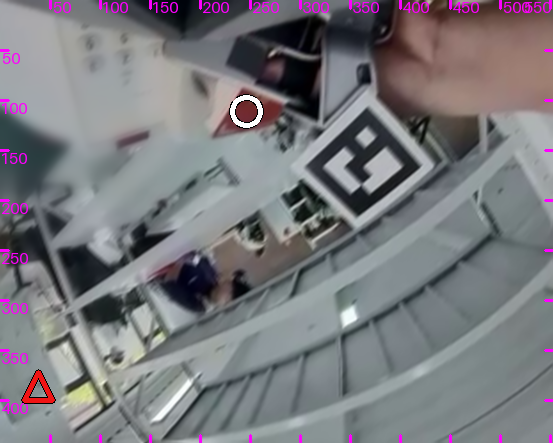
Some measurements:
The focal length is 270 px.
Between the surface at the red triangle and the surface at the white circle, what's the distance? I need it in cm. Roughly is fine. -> 458 cm
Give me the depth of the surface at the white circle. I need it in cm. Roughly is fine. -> 39 cm
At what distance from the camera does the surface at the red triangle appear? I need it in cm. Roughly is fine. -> 256 cm
